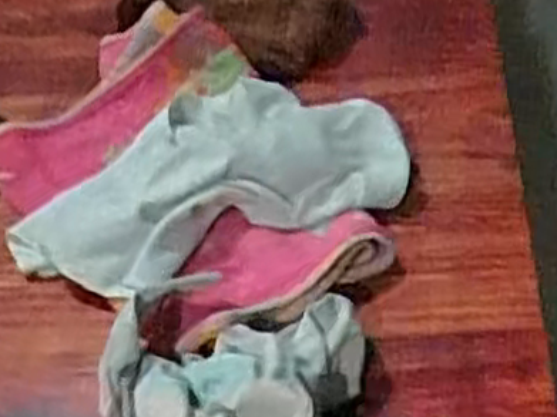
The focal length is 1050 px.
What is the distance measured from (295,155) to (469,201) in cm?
9.8

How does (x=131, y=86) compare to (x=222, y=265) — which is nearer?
(x=222, y=265)

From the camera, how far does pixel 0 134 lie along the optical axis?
0.63 meters

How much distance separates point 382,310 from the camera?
0.52 m

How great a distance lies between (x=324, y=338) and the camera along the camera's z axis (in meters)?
0.47

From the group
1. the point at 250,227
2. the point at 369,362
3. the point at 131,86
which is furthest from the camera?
the point at 131,86

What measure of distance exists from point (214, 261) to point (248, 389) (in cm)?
11.5

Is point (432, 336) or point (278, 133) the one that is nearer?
point (432, 336)

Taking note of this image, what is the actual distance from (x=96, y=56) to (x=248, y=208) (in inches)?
8.22

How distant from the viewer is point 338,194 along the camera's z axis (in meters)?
0.56

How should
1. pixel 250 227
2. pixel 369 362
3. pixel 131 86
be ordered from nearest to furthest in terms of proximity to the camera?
1. pixel 369 362
2. pixel 250 227
3. pixel 131 86

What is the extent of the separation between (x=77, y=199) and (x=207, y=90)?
118 millimetres

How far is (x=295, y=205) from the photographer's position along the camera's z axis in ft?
1.84

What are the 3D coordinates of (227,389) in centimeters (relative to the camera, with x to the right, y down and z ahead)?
(-2.2, 7.7, 44.7)

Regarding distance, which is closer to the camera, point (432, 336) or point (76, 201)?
point (432, 336)

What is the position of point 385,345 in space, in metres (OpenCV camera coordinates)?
(0.051, 0.066, 0.502)

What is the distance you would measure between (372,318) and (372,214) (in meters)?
0.07

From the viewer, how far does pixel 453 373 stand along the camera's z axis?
1.615ft

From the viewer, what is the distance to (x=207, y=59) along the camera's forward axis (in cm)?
64.6

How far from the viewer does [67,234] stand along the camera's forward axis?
0.56 metres

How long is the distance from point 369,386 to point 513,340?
75 mm

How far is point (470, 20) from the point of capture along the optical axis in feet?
2.80

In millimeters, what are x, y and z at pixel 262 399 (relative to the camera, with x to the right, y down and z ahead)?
(-6, 79, 431)
